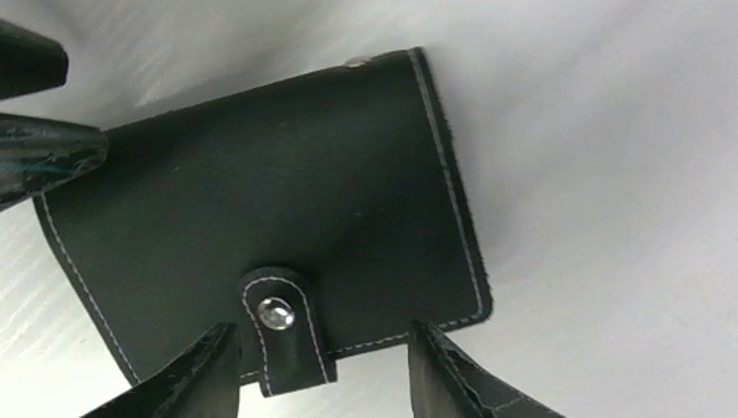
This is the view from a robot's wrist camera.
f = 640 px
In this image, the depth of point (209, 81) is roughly 16.7 cm.
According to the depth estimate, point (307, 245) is 16.6 cm from the camera.
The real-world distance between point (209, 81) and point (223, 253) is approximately 4.5 cm.
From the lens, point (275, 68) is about 16.7 cm away.
